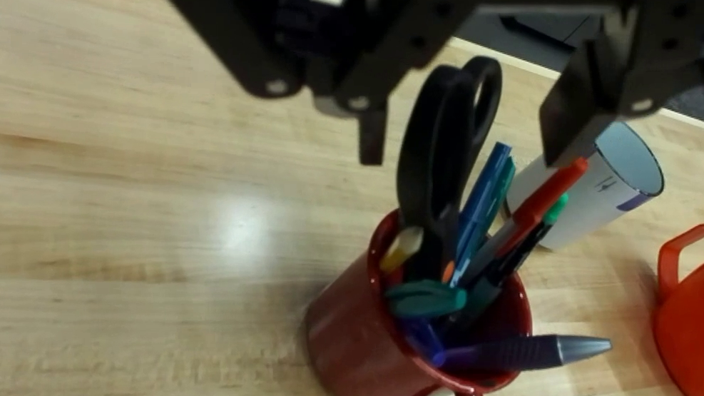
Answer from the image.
Which one's further back, the point at (624, 325) or the point at (197, 53)? Answer in a sentence.

Comparing the point at (624, 325) with the point at (197, 53), the object at greater depth is the point at (624, 325).

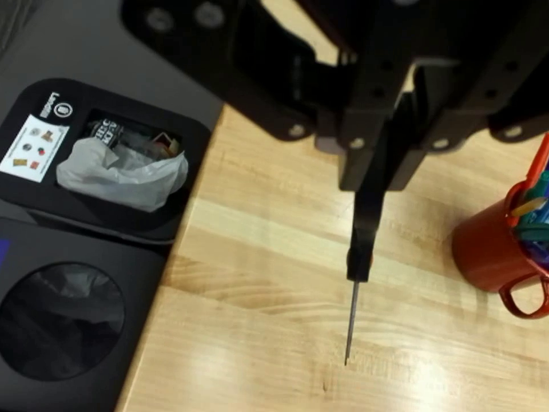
Which one's further back, the point at (456, 272) or the point at (537, 247)? Answer in a sentence.

Comparing the point at (456, 272) with the point at (537, 247), the object at greater depth is the point at (456, 272).

